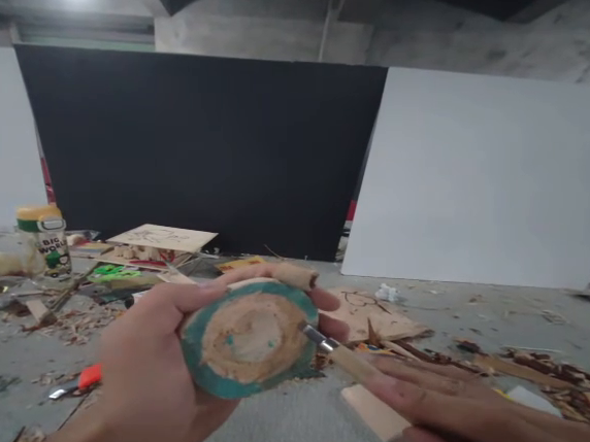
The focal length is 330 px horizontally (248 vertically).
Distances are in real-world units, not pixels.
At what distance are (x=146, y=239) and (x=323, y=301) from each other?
2.268ft

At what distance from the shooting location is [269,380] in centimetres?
14.1

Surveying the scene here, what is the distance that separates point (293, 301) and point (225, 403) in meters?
0.075

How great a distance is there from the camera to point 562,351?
0.566m

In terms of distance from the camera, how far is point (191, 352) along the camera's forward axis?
0.125 m

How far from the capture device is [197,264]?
0.809 m

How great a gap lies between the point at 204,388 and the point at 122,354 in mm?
45

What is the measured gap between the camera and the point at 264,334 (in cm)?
14.5

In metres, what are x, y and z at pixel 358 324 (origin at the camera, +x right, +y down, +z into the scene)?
(0.107, 0.237, 0.539)

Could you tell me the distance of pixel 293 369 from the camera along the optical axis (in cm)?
14.9

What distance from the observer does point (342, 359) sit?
143 millimetres

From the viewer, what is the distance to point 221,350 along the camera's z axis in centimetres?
13.4

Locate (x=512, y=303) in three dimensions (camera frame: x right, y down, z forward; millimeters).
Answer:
(495, 258, 781)

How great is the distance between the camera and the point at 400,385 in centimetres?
12.5

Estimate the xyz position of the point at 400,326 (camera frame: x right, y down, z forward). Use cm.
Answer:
(18.3, 24.6, 55.7)
